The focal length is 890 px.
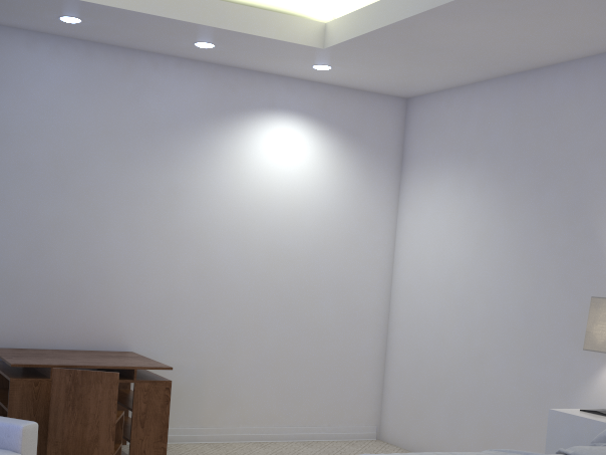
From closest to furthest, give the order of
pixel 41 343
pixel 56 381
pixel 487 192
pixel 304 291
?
1. pixel 56 381
2. pixel 41 343
3. pixel 487 192
4. pixel 304 291

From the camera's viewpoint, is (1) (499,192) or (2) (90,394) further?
(1) (499,192)

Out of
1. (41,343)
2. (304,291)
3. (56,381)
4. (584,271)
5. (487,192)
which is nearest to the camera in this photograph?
(56,381)

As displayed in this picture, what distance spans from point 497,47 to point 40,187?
276cm

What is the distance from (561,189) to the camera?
5192 millimetres

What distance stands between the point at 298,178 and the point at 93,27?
69.2 inches

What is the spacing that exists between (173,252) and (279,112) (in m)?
1.22

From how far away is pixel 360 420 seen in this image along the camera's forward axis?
21.1ft

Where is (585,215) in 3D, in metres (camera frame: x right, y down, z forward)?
(1.55, -0.06, 5.01)

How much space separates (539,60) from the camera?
5.29 metres

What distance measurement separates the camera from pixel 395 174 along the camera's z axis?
6.58 meters

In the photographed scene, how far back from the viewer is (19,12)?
16.2 feet

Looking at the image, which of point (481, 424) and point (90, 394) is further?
point (481, 424)

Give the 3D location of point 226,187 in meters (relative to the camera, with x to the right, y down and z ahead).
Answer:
(-0.51, -0.26, 5.93)

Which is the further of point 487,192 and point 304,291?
point 304,291

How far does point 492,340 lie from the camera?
219 inches

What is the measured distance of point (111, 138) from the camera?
5552mm

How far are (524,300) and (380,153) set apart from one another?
1690mm

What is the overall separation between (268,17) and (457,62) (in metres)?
1.17

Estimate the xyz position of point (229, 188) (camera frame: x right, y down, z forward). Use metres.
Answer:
(-0.49, -0.26, 5.93)

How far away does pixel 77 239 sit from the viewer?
17.8 ft

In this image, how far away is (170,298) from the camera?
18.8 ft

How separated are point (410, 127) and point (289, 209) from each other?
1.12 metres
